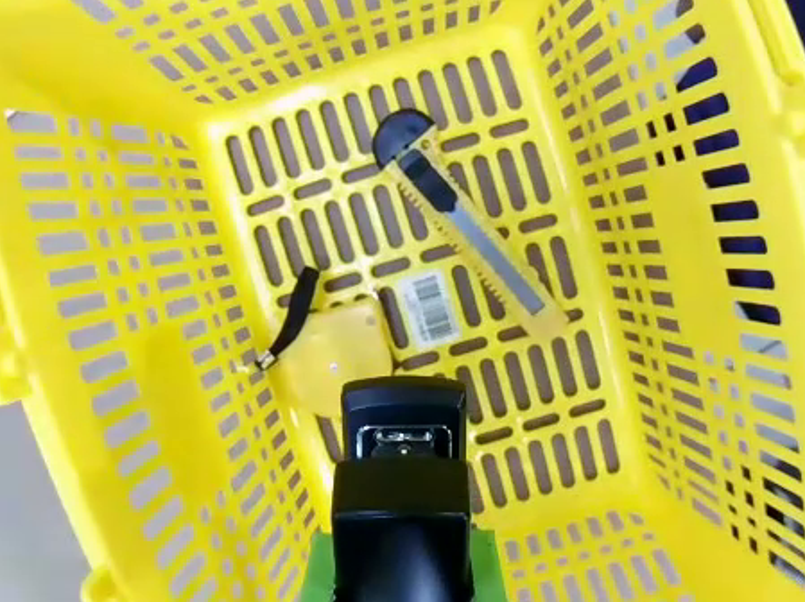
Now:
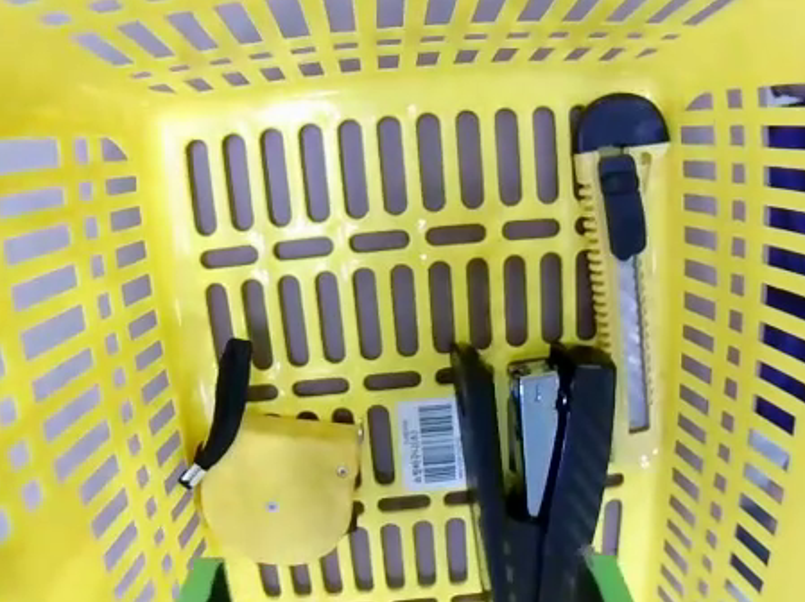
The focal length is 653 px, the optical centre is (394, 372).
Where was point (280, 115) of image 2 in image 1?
[281, 107]
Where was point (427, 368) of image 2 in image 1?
[413, 253]
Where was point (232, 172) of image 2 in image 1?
[257, 150]
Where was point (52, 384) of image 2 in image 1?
[159, 262]
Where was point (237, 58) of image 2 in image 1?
[244, 66]
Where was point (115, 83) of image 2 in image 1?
[174, 95]
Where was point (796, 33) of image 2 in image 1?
out of view
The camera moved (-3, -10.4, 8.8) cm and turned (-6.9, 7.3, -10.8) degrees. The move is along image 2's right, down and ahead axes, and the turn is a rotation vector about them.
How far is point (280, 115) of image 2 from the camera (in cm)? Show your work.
Match in image 1: (281, 107)
Lens distortion: too large to triangulate
Estimated depth ≈ 21.6 cm
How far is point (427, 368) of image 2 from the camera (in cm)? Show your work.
Match in image 1: (413, 253)
Lens distortion: small
With the camera's turn undone = (413, 253) rotated by (6.9, -7.3, 10.8) degrees = (360, 167)
Parallax in y = 167 − 368 = -201 px
Pixels from centre = 167 − 372 = -205 px
Depth = (focal length × move down − pixels from centre × move ahead) / parallax = (653 × (-10.4) − (-205) × 8.8) / (-201) = (-6791.2 − (-1804)) / (-201) = -4987.2 / (-201) = 24.8 cm
